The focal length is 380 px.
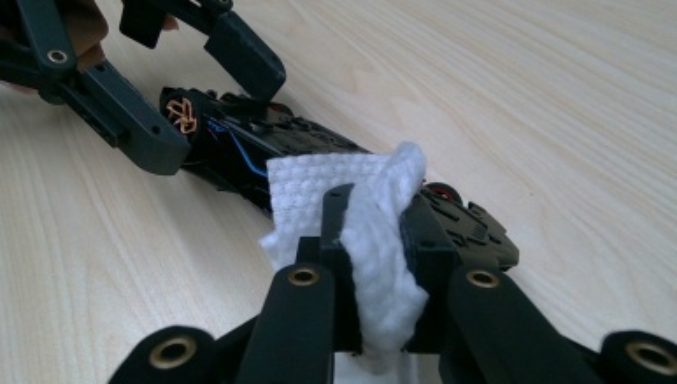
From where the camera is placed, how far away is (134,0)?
176 millimetres

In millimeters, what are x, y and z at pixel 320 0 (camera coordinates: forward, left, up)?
(296, 15, 150)

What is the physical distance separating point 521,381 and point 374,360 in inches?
1.42

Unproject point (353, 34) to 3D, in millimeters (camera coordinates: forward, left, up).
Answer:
(266, -10, 111)

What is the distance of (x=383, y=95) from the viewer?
227mm

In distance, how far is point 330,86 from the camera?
23.5 centimetres

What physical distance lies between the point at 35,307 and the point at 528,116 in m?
0.258

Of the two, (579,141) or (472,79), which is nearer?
(579,141)

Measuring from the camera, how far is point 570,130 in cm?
20.0

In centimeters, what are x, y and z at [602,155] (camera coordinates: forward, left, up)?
(18.9, -13.1, 1.8)

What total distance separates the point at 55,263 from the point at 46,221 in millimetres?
29

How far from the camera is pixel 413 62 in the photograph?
243 mm

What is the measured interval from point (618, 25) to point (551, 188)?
0.151m

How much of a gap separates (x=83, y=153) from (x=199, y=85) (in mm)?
80

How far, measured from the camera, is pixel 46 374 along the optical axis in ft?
0.487

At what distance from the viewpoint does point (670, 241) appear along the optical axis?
0.528ft

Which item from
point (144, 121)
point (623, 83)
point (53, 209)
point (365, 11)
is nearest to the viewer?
point (144, 121)

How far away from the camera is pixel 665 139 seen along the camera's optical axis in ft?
0.629

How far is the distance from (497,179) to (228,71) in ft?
0.463

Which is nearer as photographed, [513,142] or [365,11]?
[513,142]

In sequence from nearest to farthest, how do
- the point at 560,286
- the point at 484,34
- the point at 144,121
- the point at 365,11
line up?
the point at 144,121
the point at 560,286
the point at 484,34
the point at 365,11

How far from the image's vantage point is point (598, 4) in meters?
0.263
